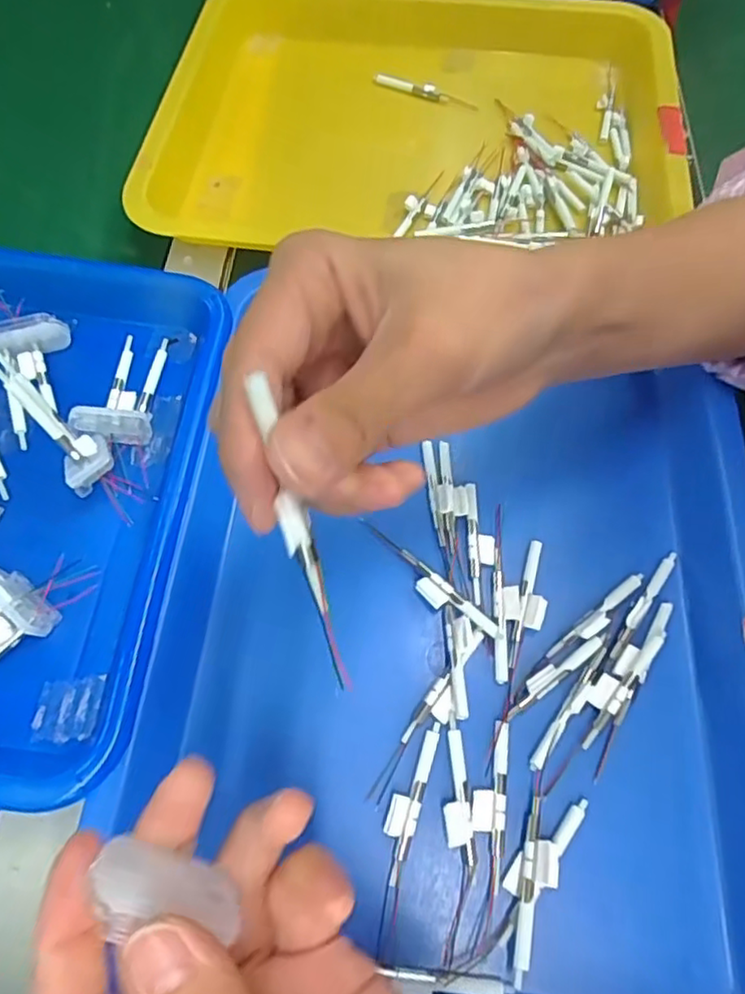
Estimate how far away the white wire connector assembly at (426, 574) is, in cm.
28.7
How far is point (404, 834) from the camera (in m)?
0.243
